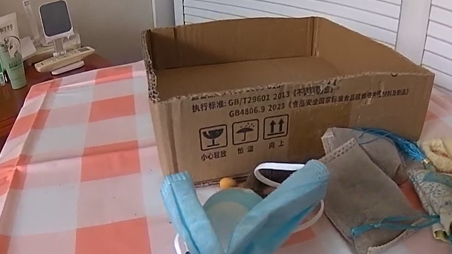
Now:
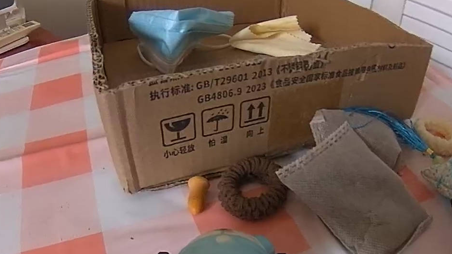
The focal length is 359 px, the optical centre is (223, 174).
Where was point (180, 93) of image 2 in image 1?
[216, 108]
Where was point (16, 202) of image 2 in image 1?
[75, 192]
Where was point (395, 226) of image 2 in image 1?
[388, 222]
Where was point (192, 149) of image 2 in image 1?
[224, 155]
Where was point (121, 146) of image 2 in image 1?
[167, 147]
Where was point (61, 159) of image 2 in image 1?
[115, 161]
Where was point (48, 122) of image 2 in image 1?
[104, 132]
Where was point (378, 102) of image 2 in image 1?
[385, 123]
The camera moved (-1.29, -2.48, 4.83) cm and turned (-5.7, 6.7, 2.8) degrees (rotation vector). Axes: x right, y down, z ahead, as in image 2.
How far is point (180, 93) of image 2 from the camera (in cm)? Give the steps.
In image 1: (216, 108)
Lens distortion: small
With the camera's turn undone = (216, 108) rotated by (5.7, -6.7, -2.8) degrees = (169, 71)
Shift in y = 71 - 93 = -22 px
Pixels from centre = 71 - 174 = -103 px
Depth = (focal length * move down - pixels from centre * move ahead) / shift = (359 * (-2.48) - (-103) * 4.83) / (-22) = (-890.32 - (-497.49)) / (-22) = -392.83 / (-22) = 17.9 cm
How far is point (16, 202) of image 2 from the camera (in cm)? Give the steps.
In image 1: (75, 192)
Lens distortion: too large to triangulate
Depth by eye ≈ 21.5 cm
